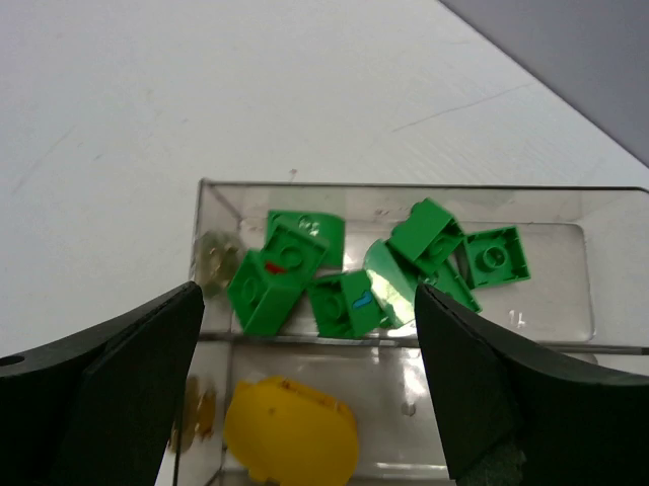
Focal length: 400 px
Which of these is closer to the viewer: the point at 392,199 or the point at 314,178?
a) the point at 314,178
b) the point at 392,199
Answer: b
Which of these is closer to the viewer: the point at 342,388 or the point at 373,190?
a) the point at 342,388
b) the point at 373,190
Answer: b
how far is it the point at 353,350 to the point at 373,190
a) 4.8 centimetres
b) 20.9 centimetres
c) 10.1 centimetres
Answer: c
